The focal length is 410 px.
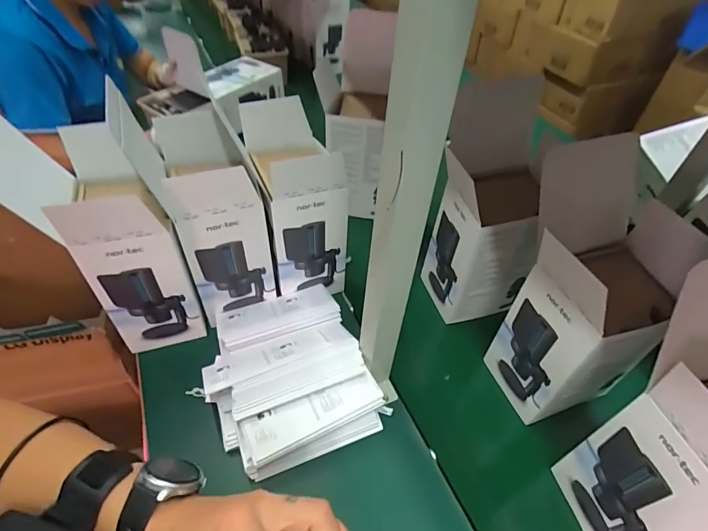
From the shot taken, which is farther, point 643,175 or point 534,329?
point 643,175

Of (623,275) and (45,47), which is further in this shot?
(45,47)

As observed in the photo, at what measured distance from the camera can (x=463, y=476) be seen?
76.5 cm

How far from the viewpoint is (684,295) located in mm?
349

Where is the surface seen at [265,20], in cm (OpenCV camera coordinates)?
(-30.6, -84.3, 138.6)

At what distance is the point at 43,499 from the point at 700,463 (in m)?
0.528

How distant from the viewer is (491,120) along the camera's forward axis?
143.7cm

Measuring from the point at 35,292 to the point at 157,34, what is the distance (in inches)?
38.79

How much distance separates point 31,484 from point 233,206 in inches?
12.95

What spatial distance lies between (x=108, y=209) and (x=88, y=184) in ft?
0.519

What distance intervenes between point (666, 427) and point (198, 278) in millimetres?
563

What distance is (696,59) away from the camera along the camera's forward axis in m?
1.073

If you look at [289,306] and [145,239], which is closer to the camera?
[145,239]

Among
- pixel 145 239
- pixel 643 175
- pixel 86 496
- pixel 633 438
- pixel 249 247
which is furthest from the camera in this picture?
pixel 643 175

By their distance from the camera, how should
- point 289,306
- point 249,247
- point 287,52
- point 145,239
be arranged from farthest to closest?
point 287,52 → point 289,306 → point 249,247 → point 145,239

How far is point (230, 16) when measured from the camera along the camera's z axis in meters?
1.424

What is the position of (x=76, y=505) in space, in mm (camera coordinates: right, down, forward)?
(-198, 170, 289)

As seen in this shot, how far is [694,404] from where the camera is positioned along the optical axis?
34.3 centimetres

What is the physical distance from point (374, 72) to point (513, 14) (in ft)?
4.279

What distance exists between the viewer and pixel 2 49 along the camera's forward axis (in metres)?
0.804

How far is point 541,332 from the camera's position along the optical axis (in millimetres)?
521

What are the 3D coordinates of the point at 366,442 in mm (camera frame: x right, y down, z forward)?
(18, 251, 582)

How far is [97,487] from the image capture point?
298mm
